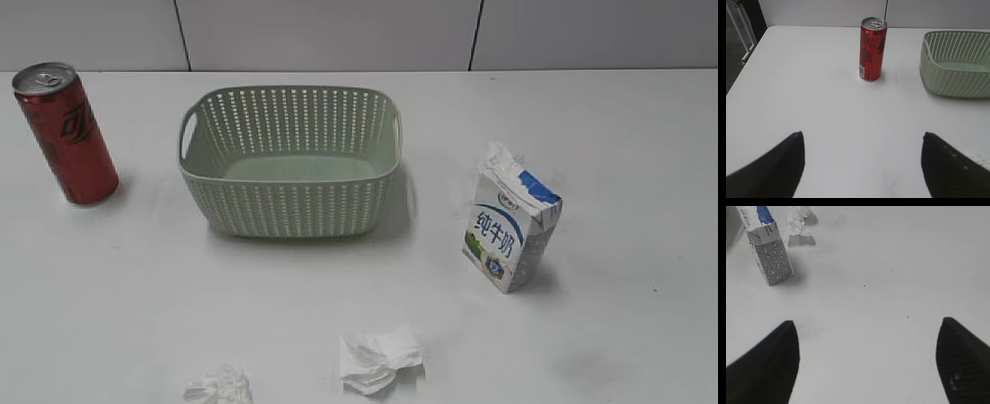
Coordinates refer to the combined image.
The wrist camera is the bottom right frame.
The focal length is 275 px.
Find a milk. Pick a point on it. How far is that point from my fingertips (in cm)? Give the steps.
Where the fingertips would meet: pixel (869, 342), depth ≈ 12.1 cm
Milk: pixel (766, 242), depth ≈ 34.3 cm
Forward = object depth − fingertip depth = 34.3 − 12.1 = 22.2 cm
Right of the fingertips ≈ -13.0 cm
Down from the fingertips ≈ -7.7 cm
Total distance = √(forward² + right² + down²) = √(22.2² + (-13.0)² + (-7.7)²) = 26.9 cm
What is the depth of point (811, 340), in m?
0.352
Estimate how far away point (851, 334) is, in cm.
35.7
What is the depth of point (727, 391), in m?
0.070
